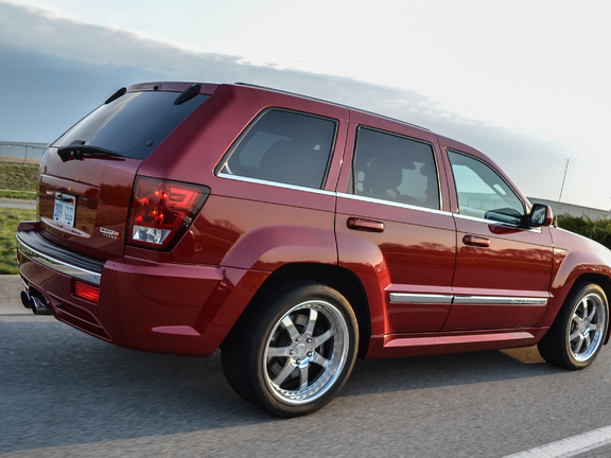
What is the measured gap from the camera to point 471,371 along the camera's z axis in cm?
530

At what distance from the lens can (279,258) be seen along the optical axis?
361 centimetres

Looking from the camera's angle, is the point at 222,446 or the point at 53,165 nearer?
the point at 222,446

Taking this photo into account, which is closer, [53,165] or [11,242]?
[53,165]

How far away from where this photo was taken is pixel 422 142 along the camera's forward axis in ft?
15.3

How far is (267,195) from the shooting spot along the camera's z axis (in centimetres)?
362

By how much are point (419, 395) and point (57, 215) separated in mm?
2634

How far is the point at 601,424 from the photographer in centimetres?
418

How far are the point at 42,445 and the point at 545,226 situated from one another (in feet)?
13.0

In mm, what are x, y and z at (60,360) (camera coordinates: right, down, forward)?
(-1661, 897, 4474)

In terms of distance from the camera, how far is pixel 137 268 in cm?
333

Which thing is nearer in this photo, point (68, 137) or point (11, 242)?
point (68, 137)

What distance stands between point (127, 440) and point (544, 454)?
7.18 feet

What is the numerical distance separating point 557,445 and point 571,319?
2149mm

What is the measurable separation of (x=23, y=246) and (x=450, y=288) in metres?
2.83

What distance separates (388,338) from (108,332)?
179 cm

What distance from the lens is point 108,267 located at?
3.39 metres

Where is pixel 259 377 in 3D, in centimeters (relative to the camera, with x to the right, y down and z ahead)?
(-25, 82, 361)

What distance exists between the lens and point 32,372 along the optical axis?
13.7ft

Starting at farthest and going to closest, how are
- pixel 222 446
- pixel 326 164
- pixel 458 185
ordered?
pixel 458 185
pixel 326 164
pixel 222 446

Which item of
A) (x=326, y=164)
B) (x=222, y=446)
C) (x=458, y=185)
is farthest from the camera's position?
(x=458, y=185)

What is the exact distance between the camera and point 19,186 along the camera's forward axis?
2324 centimetres

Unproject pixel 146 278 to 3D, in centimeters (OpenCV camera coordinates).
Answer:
(-80, 25, 331)
